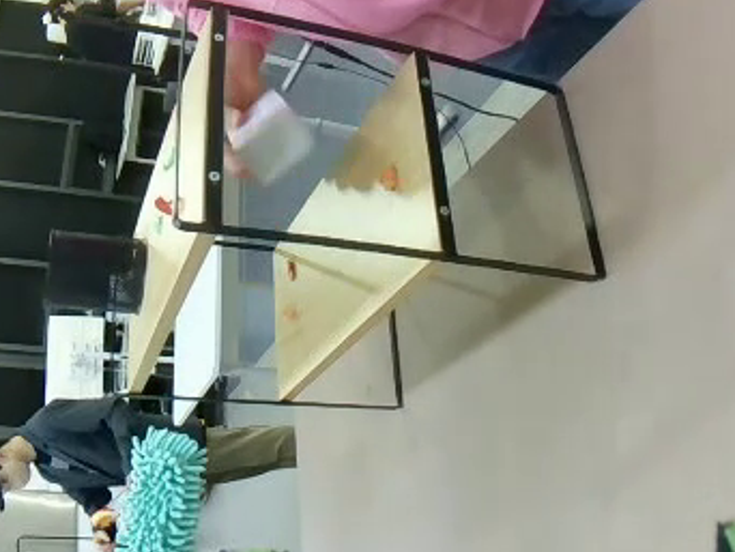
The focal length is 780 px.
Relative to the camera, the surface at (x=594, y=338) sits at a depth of 651 millimeters.
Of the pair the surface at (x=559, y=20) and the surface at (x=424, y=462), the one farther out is the surface at (x=424, y=462).
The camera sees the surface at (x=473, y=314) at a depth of 855 millimeters.
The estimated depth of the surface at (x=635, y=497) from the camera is 570 millimeters.
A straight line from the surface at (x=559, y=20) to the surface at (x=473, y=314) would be 335 millimeters long.
